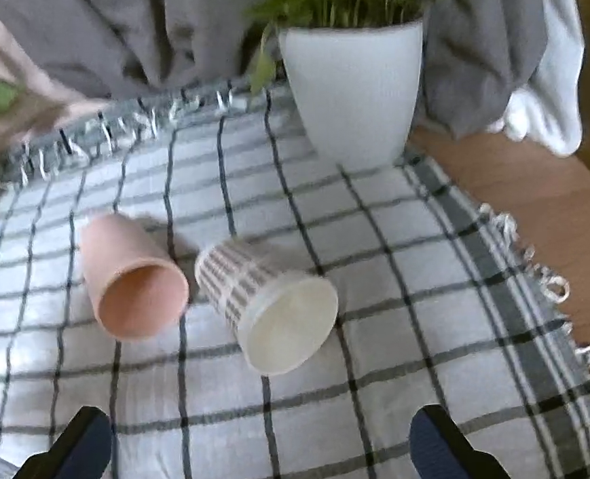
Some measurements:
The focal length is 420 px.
Checking pixel x=547, y=446 against pixel x=151, y=39, the farther from the camera turns out to be pixel x=151, y=39.
Measured from the camera, pixel x=347, y=52 is 33 cm away.
Of the two, pixel x=581, y=419 and pixel x=529, y=228, the one nearest the camera is pixel x=581, y=419.
